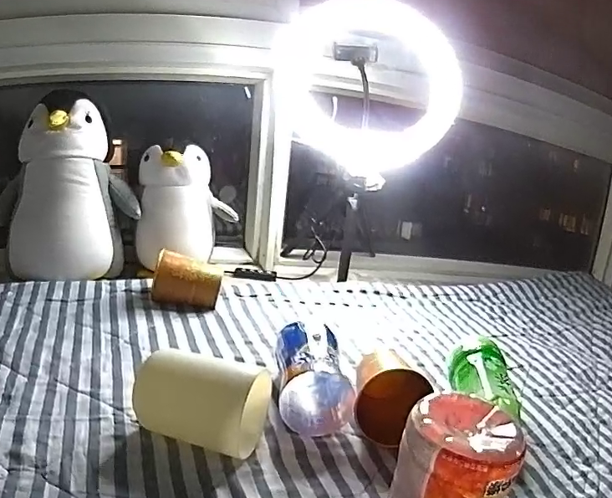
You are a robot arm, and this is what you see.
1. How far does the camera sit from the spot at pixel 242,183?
About 0.890 metres.
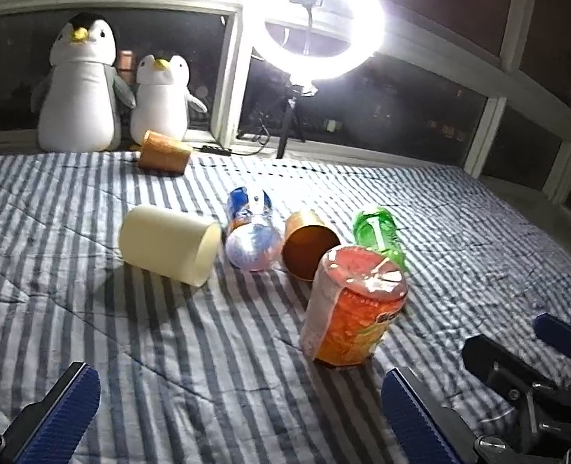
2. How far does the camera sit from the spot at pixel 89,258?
About 0.381 metres.
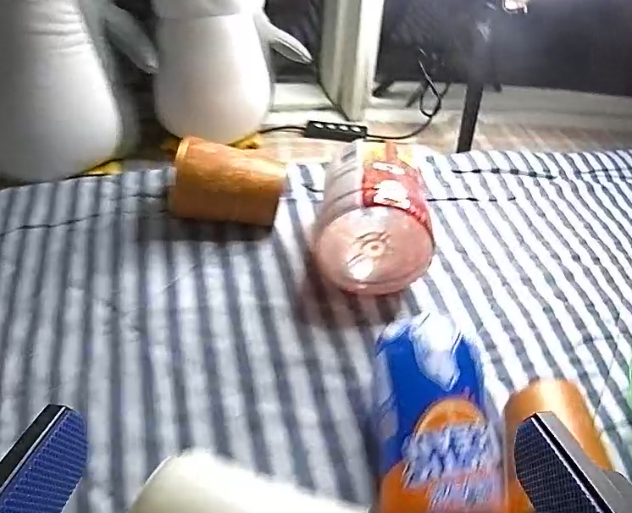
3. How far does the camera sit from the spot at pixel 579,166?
About 0.540 metres.
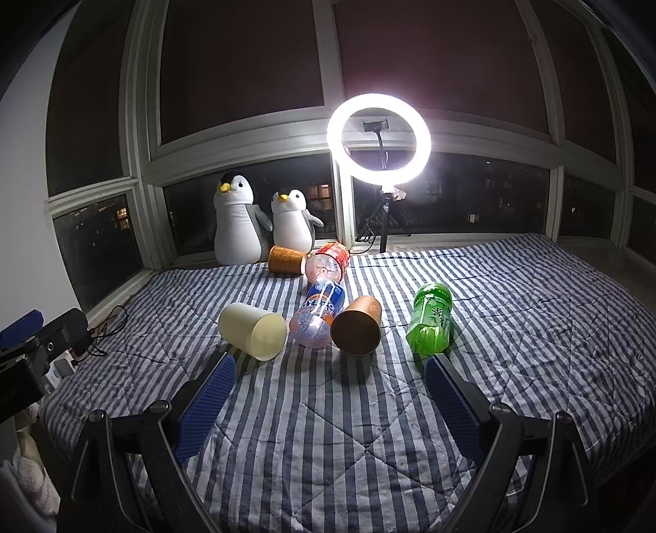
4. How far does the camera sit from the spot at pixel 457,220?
About 0.807 metres.
